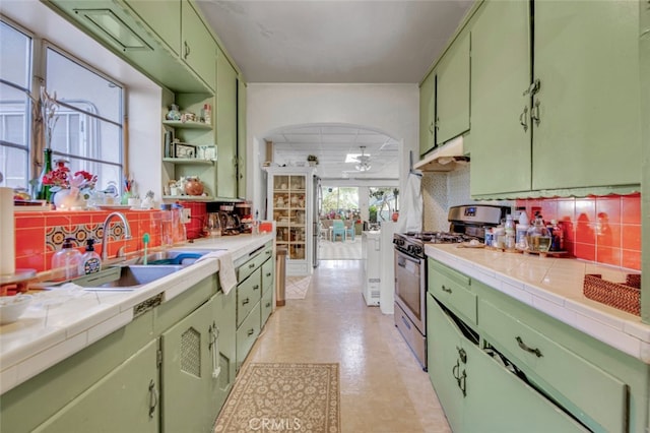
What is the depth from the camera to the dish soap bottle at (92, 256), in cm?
135.2
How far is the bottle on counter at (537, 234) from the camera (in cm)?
158.4
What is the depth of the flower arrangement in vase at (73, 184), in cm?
143.5
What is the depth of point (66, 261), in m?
1.271
